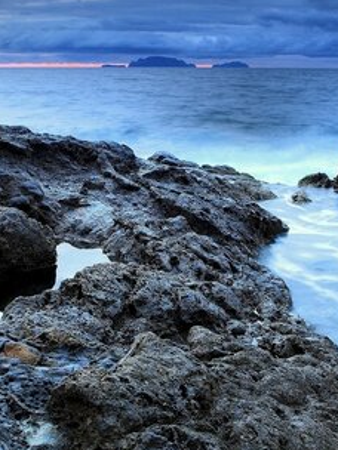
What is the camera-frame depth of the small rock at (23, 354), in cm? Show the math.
Edge pixels: (3, 346), (41, 360)
True size parallel to the image plane ≈ 21.4 cm
Size in the image = sqrt((41 - 3)^2 + (360 - 346)^2) = 40 px
Focal length ≈ 640 px
Distance = focal length * true size / size in the image = 640 * 21.4 / 40 = 342.4 cm
